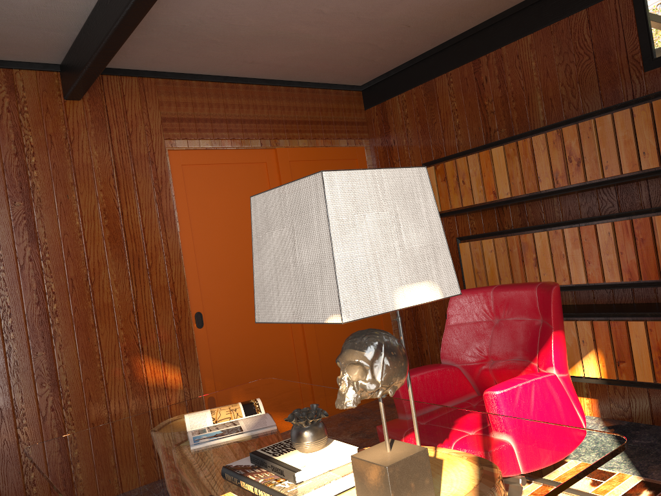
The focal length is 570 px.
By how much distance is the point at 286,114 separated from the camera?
4340mm

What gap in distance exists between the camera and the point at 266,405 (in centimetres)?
238

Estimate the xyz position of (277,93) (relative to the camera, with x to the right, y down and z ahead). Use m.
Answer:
(-0.40, -1.16, 4.31)

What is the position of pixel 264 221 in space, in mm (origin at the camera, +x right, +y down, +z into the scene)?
(-139, -55, 1204)

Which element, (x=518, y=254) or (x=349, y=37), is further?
(x=349, y=37)

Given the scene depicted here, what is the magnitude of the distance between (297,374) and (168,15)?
2.55 metres

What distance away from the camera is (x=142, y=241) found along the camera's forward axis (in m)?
3.60

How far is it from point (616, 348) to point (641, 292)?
400 mm

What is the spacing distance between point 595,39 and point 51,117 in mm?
3153

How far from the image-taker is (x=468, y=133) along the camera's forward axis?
3.99 metres

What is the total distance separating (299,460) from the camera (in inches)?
58.1

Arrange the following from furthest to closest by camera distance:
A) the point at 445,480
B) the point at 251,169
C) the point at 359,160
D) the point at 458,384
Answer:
1. the point at 359,160
2. the point at 251,169
3. the point at 458,384
4. the point at 445,480

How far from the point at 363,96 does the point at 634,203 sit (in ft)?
7.88

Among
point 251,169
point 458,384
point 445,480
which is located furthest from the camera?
point 251,169

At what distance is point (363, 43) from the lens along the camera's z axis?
3824 millimetres

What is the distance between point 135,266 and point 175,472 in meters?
2.05

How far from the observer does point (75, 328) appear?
3.32 metres

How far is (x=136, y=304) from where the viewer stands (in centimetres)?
354

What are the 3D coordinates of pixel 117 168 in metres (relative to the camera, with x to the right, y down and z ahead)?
(-1.32, -0.49, 3.55)

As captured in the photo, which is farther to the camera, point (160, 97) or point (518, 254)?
point (160, 97)

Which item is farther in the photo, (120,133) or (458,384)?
(120,133)

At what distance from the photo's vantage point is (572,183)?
308 cm

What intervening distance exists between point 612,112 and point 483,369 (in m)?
1.47
